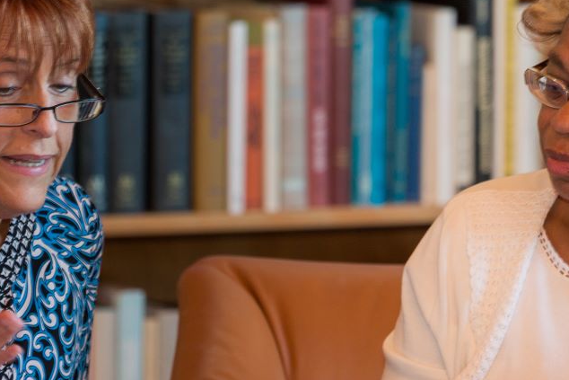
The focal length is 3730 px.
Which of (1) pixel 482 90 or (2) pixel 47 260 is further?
(1) pixel 482 90

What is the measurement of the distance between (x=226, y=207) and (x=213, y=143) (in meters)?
0.12

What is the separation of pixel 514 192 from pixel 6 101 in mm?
753

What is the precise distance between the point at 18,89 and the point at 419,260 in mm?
618

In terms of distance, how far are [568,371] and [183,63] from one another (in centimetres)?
158

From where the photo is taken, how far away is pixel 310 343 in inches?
204

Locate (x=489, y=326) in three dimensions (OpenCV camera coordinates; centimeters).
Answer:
(25, 17, 453)

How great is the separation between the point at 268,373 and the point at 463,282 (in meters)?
0.57

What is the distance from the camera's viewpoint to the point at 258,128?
19.8 ft

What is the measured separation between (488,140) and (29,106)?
6.60 ft

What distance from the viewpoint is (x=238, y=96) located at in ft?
19.7

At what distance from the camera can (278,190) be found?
608 centimetres

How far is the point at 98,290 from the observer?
19.8 ft

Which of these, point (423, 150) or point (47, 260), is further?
point (423, 150)

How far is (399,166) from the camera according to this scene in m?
6.20

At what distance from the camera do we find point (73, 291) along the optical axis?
4.75 m

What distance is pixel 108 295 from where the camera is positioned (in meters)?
6.08

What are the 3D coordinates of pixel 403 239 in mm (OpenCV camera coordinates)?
(221, 92, 6909)

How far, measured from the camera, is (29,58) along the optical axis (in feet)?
14.2

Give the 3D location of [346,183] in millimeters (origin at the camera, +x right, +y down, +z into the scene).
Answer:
(103, -10, 6163)

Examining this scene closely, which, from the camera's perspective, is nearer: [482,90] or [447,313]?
[447,313]
